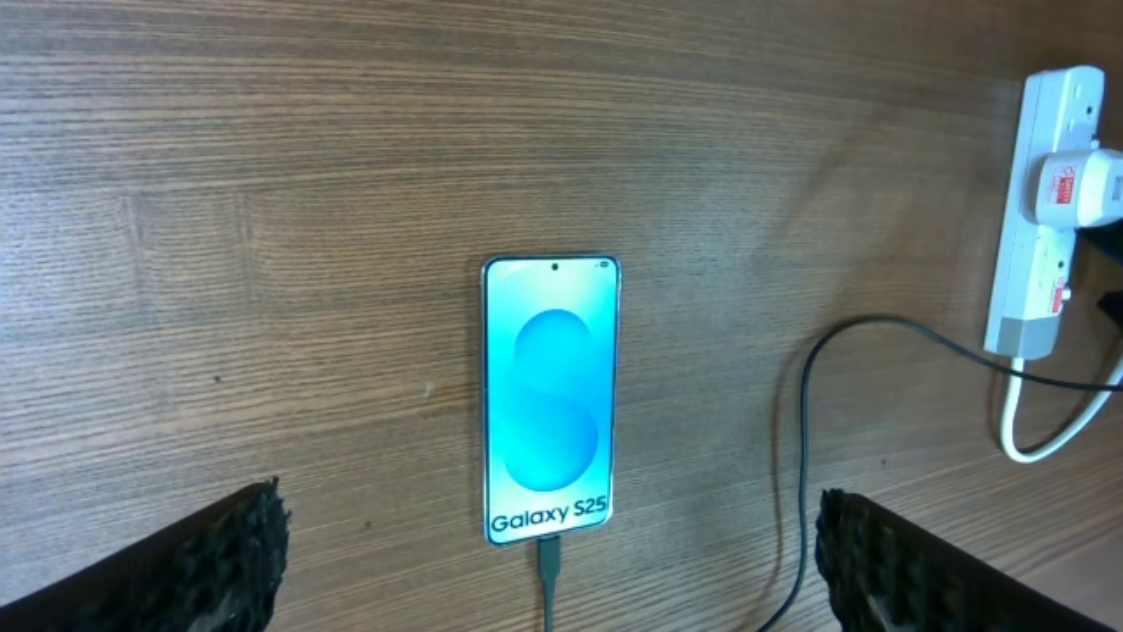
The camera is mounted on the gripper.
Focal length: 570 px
Side to side, the width of the phone near <551, 295> is about 0.069 meters.
The actual length of the phone near <551, 295> is close to 0.143 meters.
The distance from the camera to the phone near <551, 295> is 0.273 meters.
